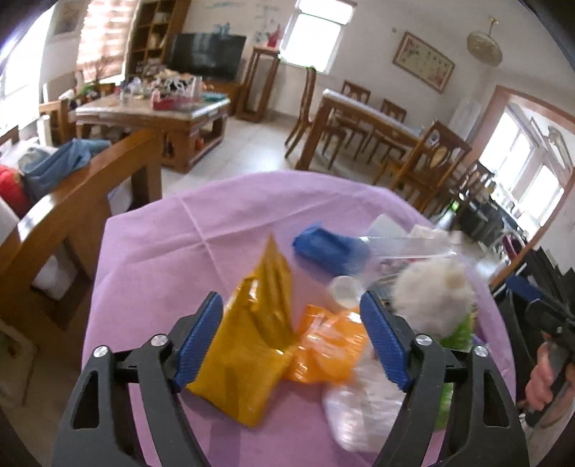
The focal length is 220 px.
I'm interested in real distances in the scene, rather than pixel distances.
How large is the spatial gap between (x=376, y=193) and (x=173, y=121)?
137.0 centimetres

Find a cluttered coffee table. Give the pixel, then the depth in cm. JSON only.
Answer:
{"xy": [155, 111], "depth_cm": 114.4}

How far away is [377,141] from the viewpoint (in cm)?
257.0

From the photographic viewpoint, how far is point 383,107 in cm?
255.2

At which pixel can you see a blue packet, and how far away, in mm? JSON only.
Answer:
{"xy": [323, 248], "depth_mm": 234}

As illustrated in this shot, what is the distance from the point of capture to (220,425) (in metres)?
0.105

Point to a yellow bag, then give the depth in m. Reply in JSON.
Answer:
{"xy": [252, 341], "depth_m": 0.153}

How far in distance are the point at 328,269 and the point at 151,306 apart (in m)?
0.177

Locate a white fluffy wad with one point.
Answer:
(435, 291)

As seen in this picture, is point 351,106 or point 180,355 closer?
point 180,355

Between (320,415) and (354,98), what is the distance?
3.222 meters

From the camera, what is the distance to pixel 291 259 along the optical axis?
22.9 cm

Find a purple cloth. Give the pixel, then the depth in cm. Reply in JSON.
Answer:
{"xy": [162, 259], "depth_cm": 18.0}

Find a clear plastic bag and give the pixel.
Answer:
[359,406]

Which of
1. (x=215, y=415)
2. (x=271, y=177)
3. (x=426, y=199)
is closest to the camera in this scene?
(x=215, y=415)

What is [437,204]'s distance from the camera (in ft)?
7.934

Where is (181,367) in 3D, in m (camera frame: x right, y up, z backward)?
(-0.037, -0.044, -0.061)

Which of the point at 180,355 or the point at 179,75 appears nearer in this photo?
the point at 180,355

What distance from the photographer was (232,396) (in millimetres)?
118

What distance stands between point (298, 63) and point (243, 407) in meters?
3.464

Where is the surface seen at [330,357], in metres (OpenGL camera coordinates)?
(0.031, -0.085, -0.143)

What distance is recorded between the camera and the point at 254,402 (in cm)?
12.0

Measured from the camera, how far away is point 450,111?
227.9cm
